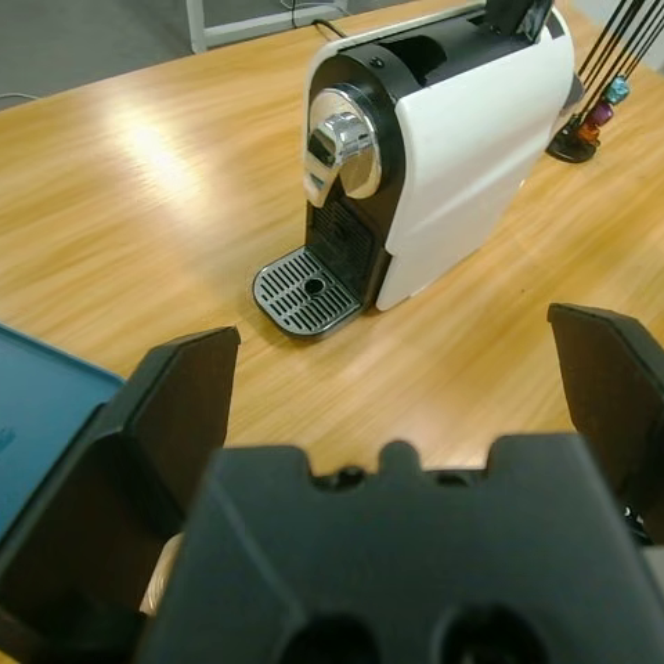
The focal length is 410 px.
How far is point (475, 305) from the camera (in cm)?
45.3
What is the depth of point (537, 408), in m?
0.416
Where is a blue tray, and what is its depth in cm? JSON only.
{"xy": [13, 397], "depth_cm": 30.7}
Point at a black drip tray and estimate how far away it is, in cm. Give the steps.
Location: (299, 293)
Edge pixels: (270, 264), (334, 328)
Apparent size = √((334 - 270)² + (328 - 264)²) = 91 px
True size ≈ 8.5 cm
Distance from the camera = focal length · true size / apparent size = 410 · 8.5 / 91 = 38.3 cm
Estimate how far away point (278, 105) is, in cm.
50.9
